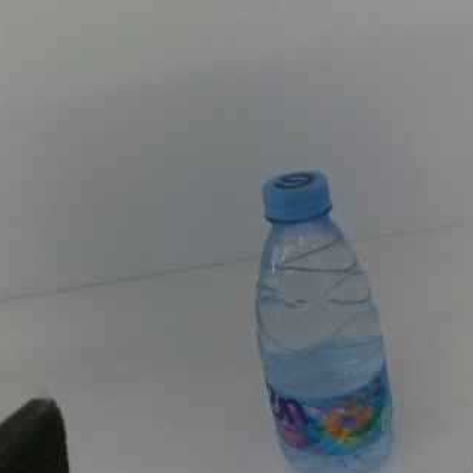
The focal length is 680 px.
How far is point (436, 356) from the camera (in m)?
0.456
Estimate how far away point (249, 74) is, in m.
0.586
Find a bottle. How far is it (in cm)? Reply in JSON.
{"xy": [318, 322], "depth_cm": 33.1}
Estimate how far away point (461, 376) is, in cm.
43.2
